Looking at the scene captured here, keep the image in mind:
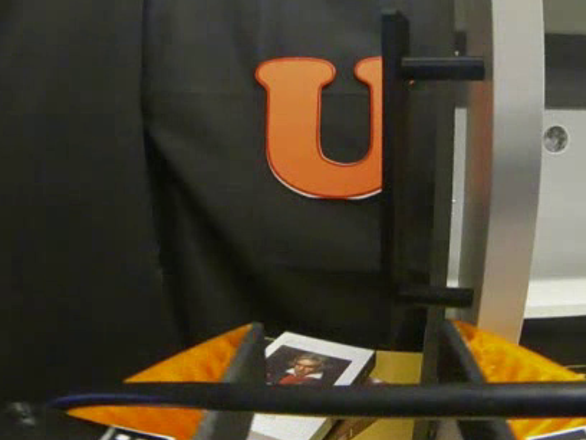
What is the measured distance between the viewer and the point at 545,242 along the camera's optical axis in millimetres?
598

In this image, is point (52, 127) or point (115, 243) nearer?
point (52, 127)

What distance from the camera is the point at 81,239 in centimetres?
80.3

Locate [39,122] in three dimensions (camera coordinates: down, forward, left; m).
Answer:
(-0.160, 0.682, 0.437)

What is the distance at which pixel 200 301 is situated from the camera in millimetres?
1071

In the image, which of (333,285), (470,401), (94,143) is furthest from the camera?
(333,285)

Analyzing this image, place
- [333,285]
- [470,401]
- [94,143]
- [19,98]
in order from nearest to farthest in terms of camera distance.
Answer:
[470,401] < [19,98] < [94,143] < [333,285]

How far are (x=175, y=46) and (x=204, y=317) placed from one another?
70.1 cm

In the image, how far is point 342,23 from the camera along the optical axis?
80.8 centimetres

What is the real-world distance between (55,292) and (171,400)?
81.5 cm

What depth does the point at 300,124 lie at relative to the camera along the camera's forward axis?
88.2cm

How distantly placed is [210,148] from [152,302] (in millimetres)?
410

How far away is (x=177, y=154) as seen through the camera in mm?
949

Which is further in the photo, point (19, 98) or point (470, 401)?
point (19, 98)

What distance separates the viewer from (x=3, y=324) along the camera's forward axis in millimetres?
667

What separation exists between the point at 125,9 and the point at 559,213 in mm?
874

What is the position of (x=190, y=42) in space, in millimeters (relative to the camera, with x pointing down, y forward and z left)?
(-401, 865, 223)

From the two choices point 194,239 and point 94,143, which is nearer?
point 94,143

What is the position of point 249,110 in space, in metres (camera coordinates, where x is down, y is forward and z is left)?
(-0.246, 0.893, 0.091)

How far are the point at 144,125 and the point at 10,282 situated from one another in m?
0.472

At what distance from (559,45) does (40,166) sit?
83.4cm

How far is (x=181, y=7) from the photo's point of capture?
84.3 centimetres

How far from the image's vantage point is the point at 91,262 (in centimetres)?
83.1
